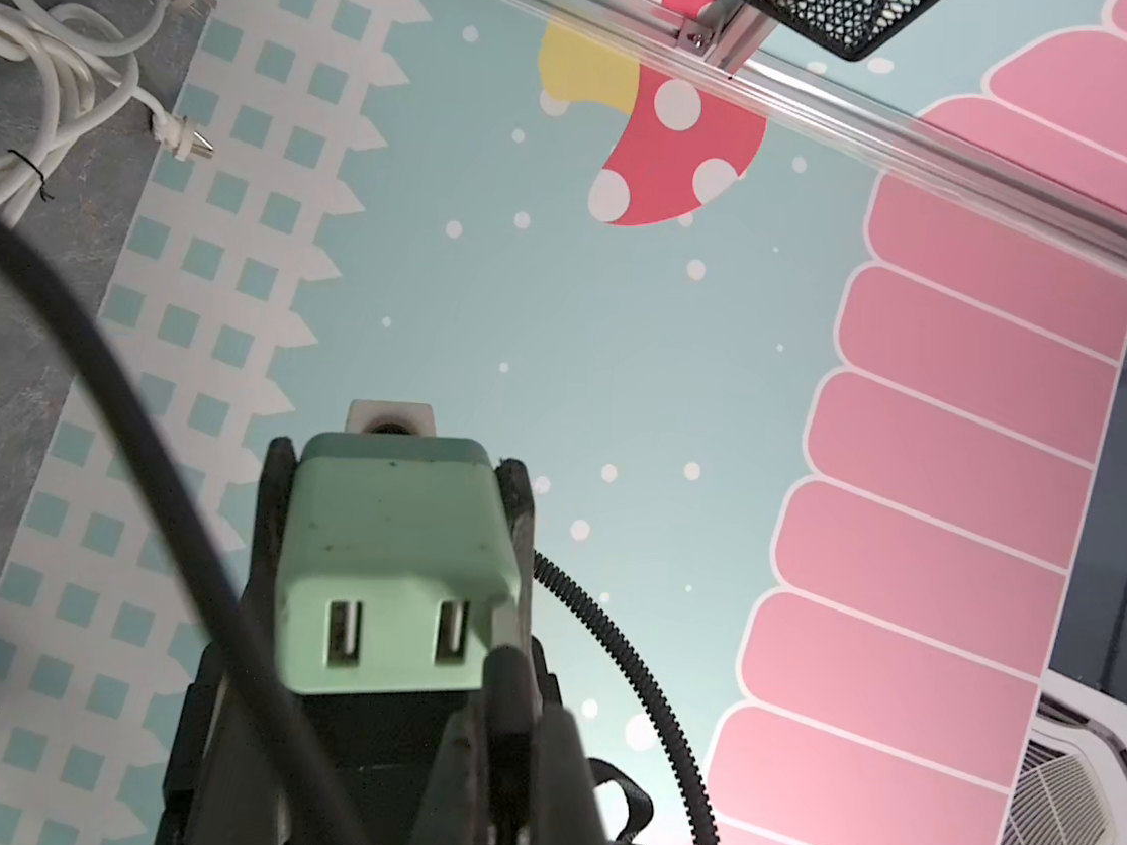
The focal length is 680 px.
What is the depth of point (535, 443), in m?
0.629
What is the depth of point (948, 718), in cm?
65.0
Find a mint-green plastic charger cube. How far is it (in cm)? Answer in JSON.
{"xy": [398, 531], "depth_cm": 12.4}
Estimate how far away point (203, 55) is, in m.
0.619
